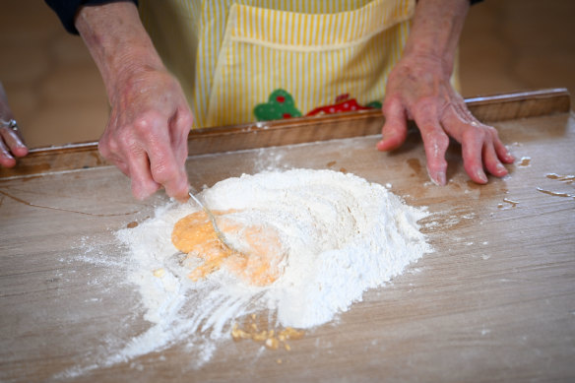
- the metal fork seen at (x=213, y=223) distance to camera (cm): 88.2
